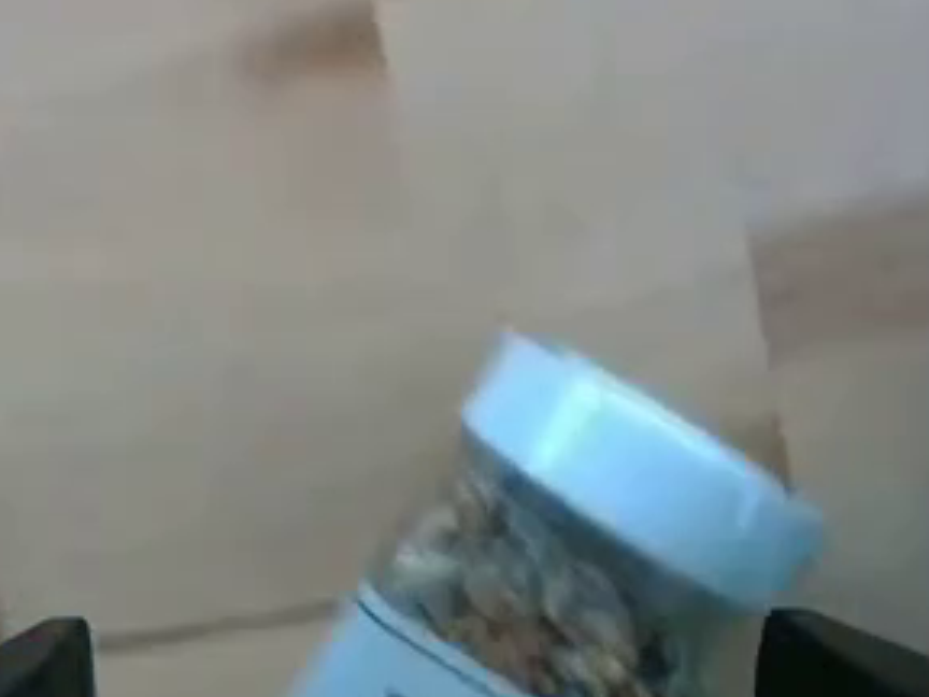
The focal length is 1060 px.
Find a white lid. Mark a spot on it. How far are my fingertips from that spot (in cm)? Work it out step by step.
Where the fingertips would meet: pixel (455, 674), depth ≈ 10.9 cm
White lid: pixel (611, 453), depth ≈ 11.0 cm
Forward = object depth - fingertip depth = 11.0 - 10.9 = 0.1 cm
Right of the fingertips ≈ 1.6 cm
Down from the fingertips ≈ -2.3 cm
Straight-line distance = √(forward² + right² + down²) = √(0.1² + 1.6² + (-2.3)²) = 2.8 cm
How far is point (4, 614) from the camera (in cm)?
17.5
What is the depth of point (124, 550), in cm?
16.9
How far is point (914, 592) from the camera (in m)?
0.148
